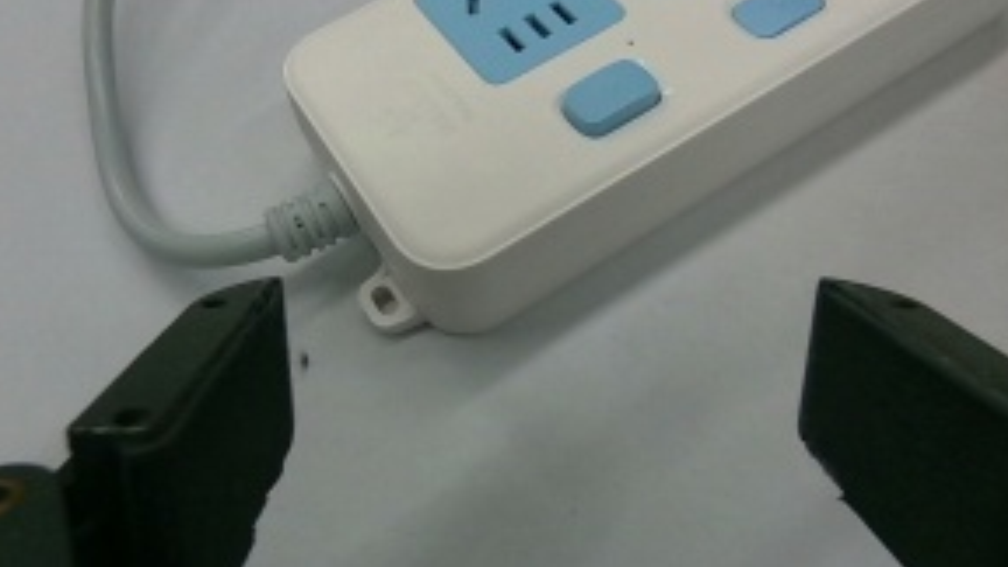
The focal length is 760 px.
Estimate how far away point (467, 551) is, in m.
0.138
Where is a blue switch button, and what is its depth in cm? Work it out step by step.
Position in the image: (617, 92)
Opposite edges: (568, 119), (652, 77)
Span in the image = sqrt((652 - 568)**2 + (119 - 77)**2) = 94 px
Physical span ~ 1.9 cm
Distance = focal length * physical span / span in the image = 760 * 1.9 / 94 = 15.4 cm
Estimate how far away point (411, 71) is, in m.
0.156
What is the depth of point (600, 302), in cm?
16.0
